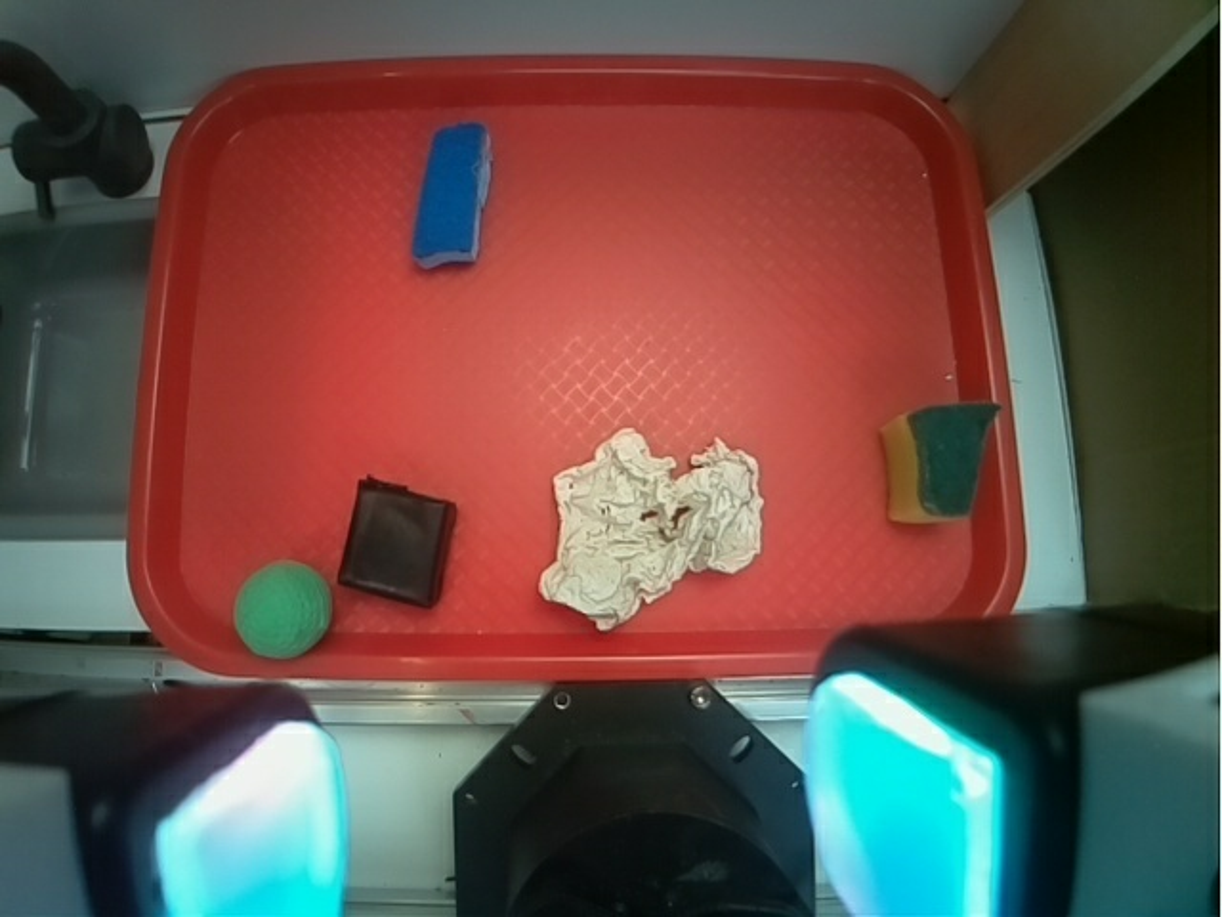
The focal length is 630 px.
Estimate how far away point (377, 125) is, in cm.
31.9
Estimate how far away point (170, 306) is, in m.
0.298
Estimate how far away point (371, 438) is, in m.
0.301
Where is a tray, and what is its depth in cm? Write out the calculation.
Pixel: (573, 85)
Endpoints: (142, 368), (1003, 368)
Span in the image = 1003 - 142 = 861 px
True span ~ 41.9 cm
Depth = focal length * true span / span in the image = 630 * 41.9 / 861 = 30.7 cm
